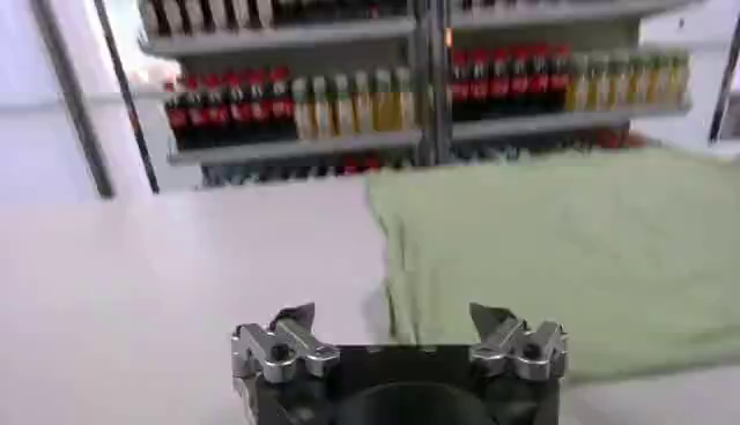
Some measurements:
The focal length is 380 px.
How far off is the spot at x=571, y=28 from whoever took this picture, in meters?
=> 1.28
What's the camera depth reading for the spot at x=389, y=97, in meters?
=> 1.18
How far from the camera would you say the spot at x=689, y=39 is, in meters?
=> 1.69
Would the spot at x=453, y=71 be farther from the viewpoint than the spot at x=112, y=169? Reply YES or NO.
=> NO
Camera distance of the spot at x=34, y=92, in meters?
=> 1.78
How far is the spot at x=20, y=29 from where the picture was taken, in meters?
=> 1.68
